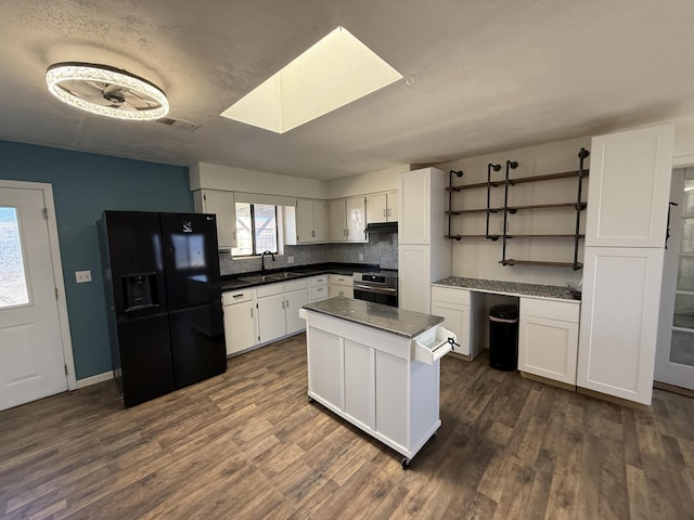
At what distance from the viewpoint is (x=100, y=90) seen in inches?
60.1

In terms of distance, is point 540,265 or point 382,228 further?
point 382,228

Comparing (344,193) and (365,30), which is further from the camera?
(344,193)

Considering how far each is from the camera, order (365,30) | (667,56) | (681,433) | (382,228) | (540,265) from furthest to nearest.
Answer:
(382,228) > (540,265) > (681,433) > (667,56) > (365,30)

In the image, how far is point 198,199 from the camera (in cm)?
351

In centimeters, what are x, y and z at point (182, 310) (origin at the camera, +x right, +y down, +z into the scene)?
(-167, 51, 282)

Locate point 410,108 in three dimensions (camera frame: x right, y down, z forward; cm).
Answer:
(46, -110, 202)

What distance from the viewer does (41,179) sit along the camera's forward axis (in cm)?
264

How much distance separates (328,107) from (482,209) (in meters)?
2.28

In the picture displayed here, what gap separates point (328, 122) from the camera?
7.33 feet

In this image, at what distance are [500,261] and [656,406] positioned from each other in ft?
5.72

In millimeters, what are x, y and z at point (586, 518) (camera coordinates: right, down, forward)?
(1248, 1350, 1453)

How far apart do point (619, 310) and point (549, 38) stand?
2.23 m

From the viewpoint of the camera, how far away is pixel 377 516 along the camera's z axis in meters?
1.49

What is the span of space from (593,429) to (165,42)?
11.9 ft

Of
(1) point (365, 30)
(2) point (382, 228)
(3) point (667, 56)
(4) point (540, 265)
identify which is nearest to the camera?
(1) point (365, 30)

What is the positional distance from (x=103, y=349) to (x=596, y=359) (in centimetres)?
490

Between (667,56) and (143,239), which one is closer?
(667,56)

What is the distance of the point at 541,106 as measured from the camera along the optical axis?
2.04 m

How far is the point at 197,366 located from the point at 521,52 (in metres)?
3.61

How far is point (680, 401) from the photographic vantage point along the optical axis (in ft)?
7.91

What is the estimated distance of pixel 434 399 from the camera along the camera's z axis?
203 centimetres

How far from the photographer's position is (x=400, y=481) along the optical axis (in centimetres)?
170
